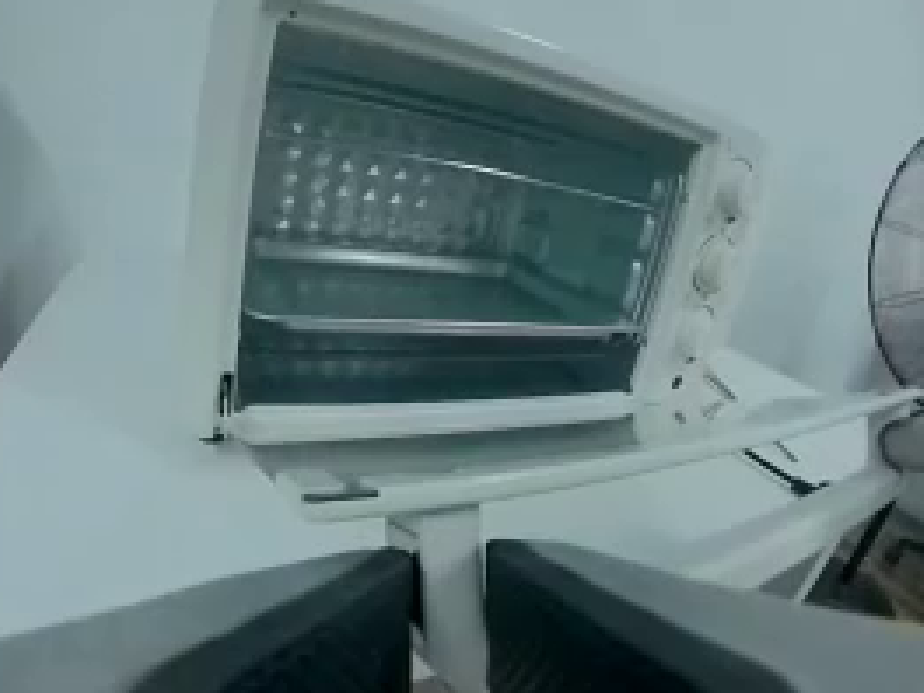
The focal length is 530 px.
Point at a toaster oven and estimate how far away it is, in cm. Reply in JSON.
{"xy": [439, 225], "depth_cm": 56.8}
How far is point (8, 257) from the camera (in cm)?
56.1
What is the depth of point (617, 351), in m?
0.42
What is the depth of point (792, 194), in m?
1.24
